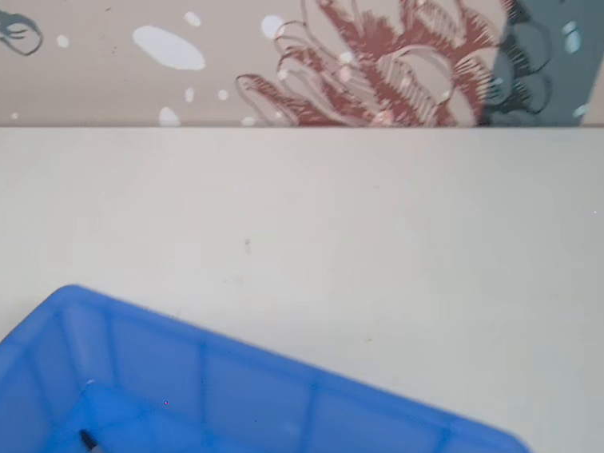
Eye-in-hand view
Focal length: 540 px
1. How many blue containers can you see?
One
2. depth check: pixel [114, 189] beyond pixel [109, 417]? (Y/N)
Y
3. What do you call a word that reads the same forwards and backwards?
A palindrome
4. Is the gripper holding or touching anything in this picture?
No, nothing that can be seen.
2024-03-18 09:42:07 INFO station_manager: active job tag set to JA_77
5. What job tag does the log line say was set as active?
The active job tag was set to JA_77.
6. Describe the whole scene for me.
A blue plastic container sits on a plain white surface, with a small dark-tipped item partly visible inside it. Behind the surface is a patterned backdrop in beige and grey-blue, with pale spots and a reddish-brown flower-like drawing.
